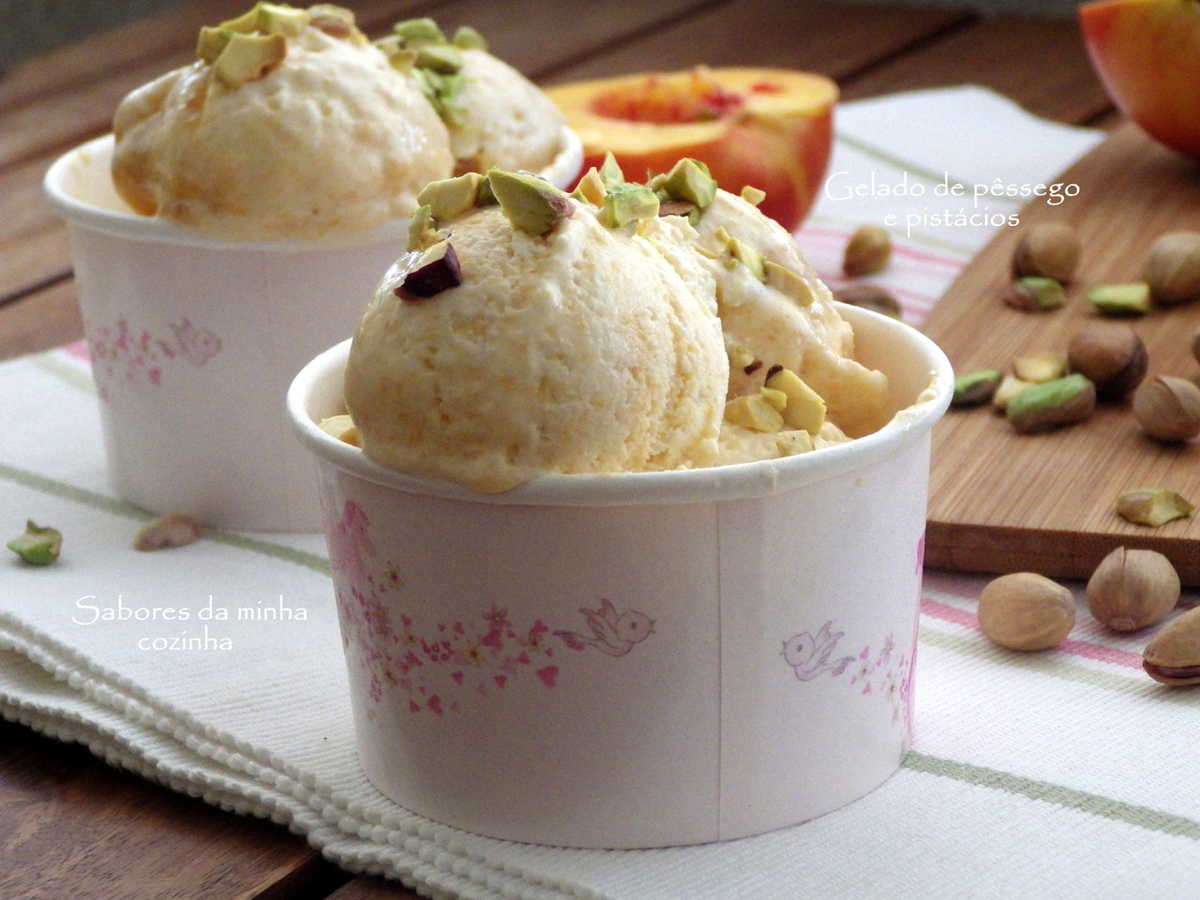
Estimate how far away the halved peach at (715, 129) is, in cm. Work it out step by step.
Endpoints: (545, 89), (825, 176)
Physical size: about 6.1 cm
Size in the image = sqrt((825 - 545)^2 + (176 - 89)^2) = 293 px
Focal length: about 4110 px
Distance = focal length * physical size / size in the image = 4110 * 6.1 / 293 = 85.6 cm
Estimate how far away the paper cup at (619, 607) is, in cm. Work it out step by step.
Endpoints: (288, 409), (947, 409)
Physical size: about 9.7 cm
Size in the image = 947 - 288 = 659 px
Distance = focal length * physical size / size in the image = 4110 * 9.7 / 659 = 60.5 cm
